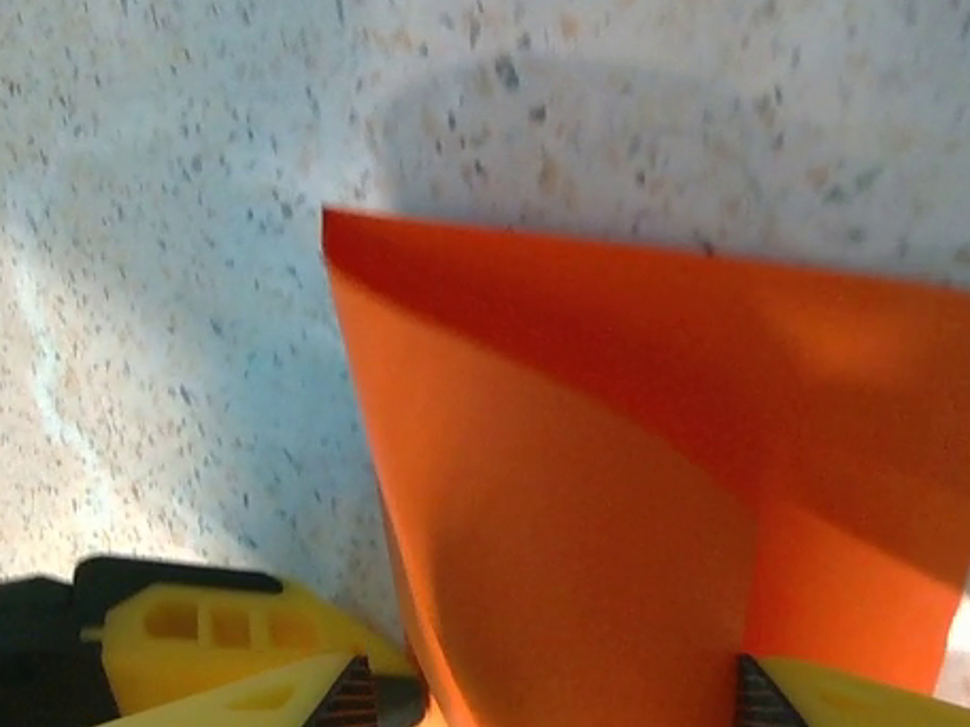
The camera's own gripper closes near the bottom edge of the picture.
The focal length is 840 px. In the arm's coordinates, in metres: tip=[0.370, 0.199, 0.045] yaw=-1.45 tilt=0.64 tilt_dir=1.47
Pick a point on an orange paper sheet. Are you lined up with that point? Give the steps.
Orange paper sheet: pixel (660, 464)
Going straight down, the gripper lands at: (656, 597)
Error right in the image: about -0.004 m
Error up in the image: about 0.016 m
Image right, in the arm's axes = (cos(yaw), sin(yaw)) = (cos(-1.45), sin(-1.45)) = (0.121, -0.993)
Image up, in the arm's axes = (-sin(yaw), cos(yaw)) = (0.993, 0.121)
Move = error right * image right + error up * image up = -0.004 * (0.121, -0.993) + 0.016 * (0.993, 0.121) = (0.015, 0.006) m
Goal = tip + move = (0.370, 0.199) + (0.015, 0.006) = (0.385, 0.205) m
Length of the move = sqrt(0.015^2 + 0.006^2) = 0.016 m
Lined up (within 0.02 m)? 0.016 < 0.02, so yes
